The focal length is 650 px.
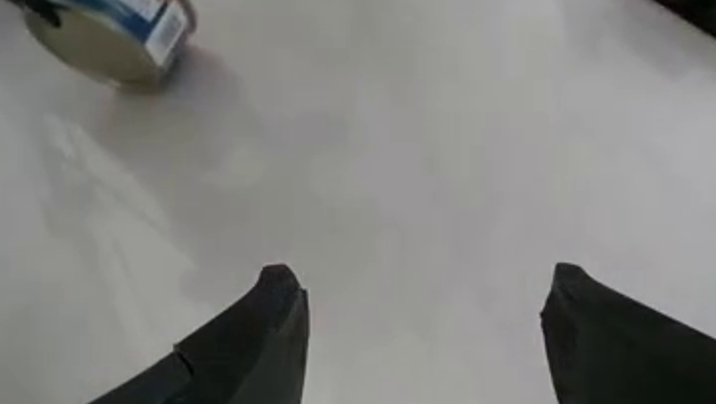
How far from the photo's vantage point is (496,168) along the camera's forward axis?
0.949 ft

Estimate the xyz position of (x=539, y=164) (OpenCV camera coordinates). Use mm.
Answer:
(81, -17, 284)

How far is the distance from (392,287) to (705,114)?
154 millimetres

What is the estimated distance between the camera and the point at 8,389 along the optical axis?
298 millimetres

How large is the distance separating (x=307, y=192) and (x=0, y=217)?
18.2 centimetres

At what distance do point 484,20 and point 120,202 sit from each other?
216 mm

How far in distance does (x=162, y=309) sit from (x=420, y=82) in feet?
0.550

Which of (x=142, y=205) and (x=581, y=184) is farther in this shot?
(x=142, y=205)

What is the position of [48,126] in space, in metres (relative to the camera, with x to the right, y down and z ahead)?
(-0.188, -0.046, 0.392)

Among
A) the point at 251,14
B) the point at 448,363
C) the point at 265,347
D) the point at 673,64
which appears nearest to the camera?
the point at 265,347

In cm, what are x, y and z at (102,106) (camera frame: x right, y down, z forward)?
(-15.4, -5.8, 38.8)

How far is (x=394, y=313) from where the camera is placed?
26.5cm

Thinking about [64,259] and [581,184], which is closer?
[581,184]

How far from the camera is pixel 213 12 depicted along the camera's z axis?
407mm

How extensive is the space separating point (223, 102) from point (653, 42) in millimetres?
224

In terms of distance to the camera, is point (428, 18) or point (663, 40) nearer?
point (663, 40)

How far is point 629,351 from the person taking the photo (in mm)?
77

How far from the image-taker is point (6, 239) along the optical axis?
350 mm

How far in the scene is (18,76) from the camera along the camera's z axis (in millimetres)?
428

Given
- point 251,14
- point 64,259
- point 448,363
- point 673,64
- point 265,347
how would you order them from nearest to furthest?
point 265,347 < point 448,363 < point 673,64 < point 64,259 < point 251,14

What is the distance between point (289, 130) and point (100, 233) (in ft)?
0.364

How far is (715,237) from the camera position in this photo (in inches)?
9.65

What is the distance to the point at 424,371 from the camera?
0.816ft
